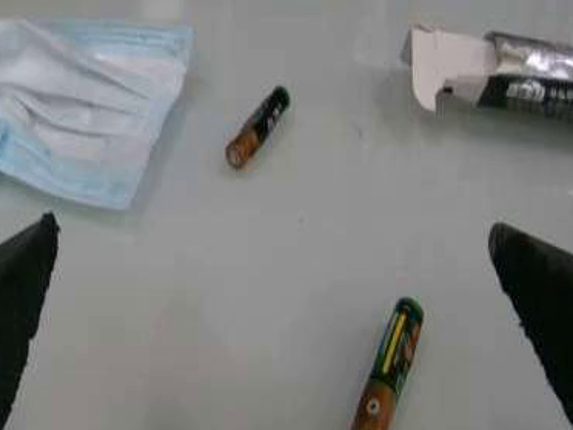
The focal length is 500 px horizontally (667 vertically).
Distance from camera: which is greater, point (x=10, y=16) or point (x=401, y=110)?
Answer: Point (x=10, y=16).
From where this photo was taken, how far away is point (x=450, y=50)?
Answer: 8.6in.
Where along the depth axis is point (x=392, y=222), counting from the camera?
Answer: 7.5in.
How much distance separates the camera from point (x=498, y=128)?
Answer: 8.9in.
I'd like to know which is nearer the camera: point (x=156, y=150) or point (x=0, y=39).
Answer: Point (x=156, y=150).
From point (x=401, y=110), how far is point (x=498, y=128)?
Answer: 1.6in.
